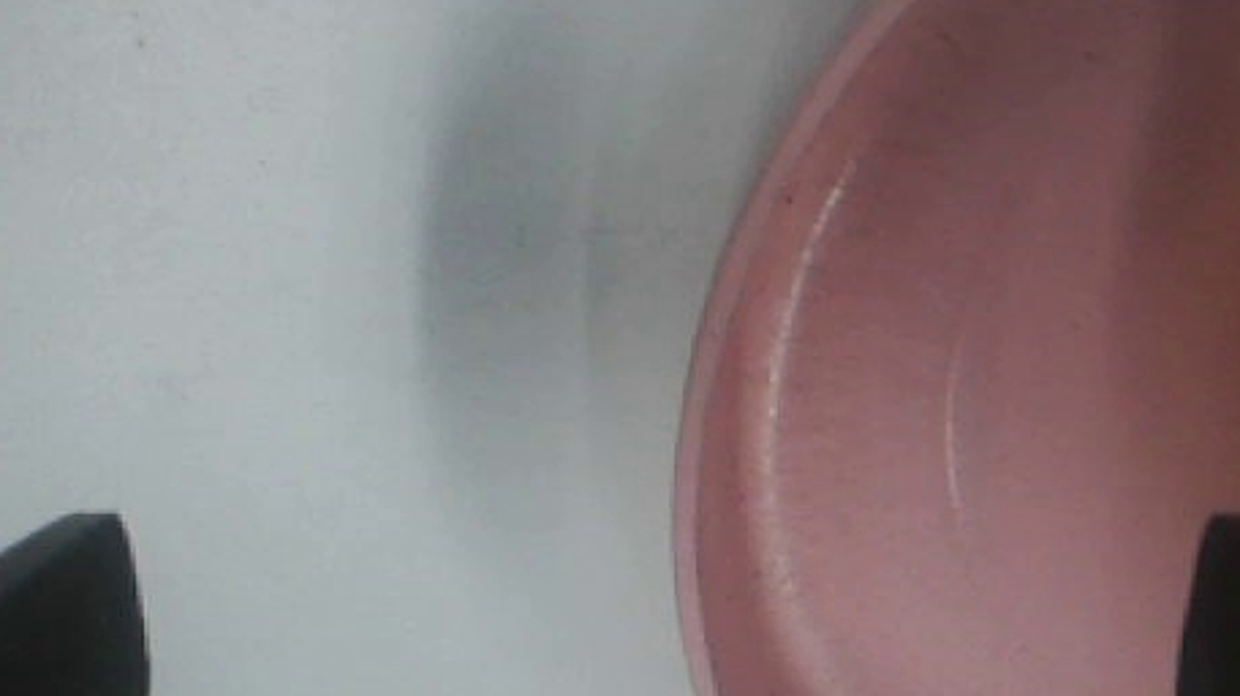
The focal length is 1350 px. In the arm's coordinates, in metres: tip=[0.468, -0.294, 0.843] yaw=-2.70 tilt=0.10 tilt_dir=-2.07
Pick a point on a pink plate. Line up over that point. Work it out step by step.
Pink plate: pixel (977, 406)
Where the gripper would land: (607, 307)
Offset right in the picture ≈ 0.056 m
Offset up in the picture ≈ -0.015 m
Picture right, in the arm's axes = (cos(yaw), sin(yaw)) = (cos(-2.70), sin(-2.70)) = (-0.904, -0.427)
Picture up, in the arm's axes = (-sin(yaw), cos(yaw)) = (0.427, -0.904)
Move = offset right · picture right + offset up · picture up = 0.056 · (-0.904, -0.427) + (-0.015) · (0.427, -0.904) = (-0.057, -0.010) m
Goal = tip + move = (0.468, -0.294) + (-0.057, -0.010) = (0.411, -0.304) m
Length of the move = √((-0.057)² + (-0.010)²) = 0.058 m
Already lined up (within 0.02 m)? 0.058 ≥ 0.02, so no
